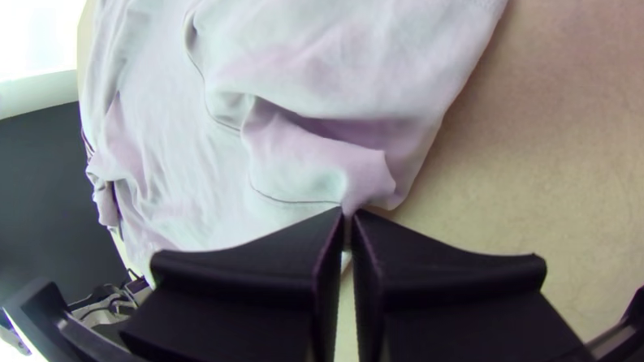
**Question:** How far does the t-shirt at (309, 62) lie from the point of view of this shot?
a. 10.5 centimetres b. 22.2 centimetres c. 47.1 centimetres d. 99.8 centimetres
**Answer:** a.

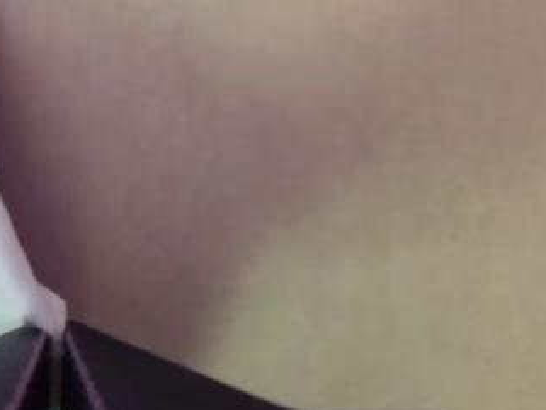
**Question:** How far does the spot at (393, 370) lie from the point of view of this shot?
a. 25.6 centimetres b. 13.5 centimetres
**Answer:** b.

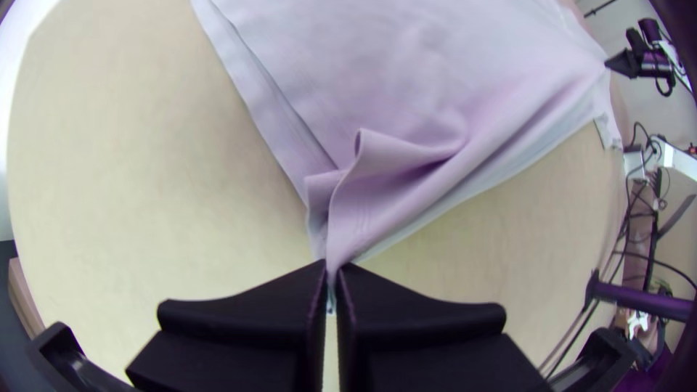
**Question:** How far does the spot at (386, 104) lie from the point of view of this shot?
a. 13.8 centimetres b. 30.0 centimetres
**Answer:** a.

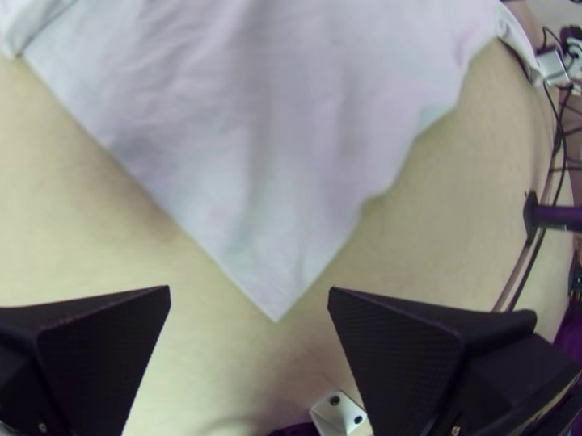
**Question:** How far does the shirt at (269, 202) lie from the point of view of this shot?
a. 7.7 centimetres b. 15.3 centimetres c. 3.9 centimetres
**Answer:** b.

